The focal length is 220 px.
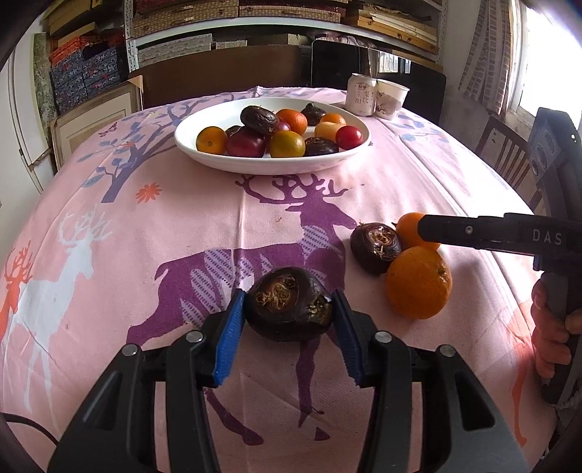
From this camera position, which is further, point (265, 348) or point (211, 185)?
point (211, 185)

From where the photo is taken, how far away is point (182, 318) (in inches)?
4.94

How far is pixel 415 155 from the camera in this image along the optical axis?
0.296 meters

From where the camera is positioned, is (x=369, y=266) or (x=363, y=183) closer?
(x=369, y=266)

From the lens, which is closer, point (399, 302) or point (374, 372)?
point (374, 372)

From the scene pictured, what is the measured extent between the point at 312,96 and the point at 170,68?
0.854 metres

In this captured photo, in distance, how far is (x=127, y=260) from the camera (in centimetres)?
14.9

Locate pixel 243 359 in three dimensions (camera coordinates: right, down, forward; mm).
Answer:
(-25, 68, 112)

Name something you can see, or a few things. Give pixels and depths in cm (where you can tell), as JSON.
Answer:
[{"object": "dark brown water chestnut", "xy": [289, 304]}, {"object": "drink can", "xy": [362, 94], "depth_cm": 36.8}, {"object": "white oval plate", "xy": [226, 162], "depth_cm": 18.5}, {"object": "wooden chair", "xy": [506, 153]}, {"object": "larger orange", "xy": [418, 282], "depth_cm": 11.0}, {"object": "paper cup", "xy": [391, 99], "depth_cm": 36.6}]

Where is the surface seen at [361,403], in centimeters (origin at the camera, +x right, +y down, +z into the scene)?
(4.1, 9.1, 9.5)

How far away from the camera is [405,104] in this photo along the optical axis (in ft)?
3.500

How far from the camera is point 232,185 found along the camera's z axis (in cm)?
21.5

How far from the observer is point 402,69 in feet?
5.018

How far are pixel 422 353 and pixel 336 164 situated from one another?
192mm

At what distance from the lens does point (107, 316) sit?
0.116m

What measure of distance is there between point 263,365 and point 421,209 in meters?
0.209

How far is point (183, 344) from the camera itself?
0.230ft

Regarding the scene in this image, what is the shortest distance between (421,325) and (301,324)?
90 millimetres
